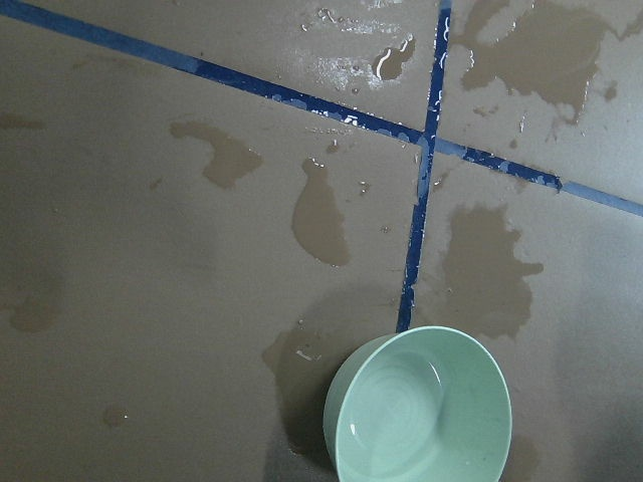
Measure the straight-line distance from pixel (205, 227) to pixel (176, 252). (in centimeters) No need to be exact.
2

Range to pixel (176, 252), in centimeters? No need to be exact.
26

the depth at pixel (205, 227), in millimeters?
265

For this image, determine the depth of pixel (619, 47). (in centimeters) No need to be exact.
40

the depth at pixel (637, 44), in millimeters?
412

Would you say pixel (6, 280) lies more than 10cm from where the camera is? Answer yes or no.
yes

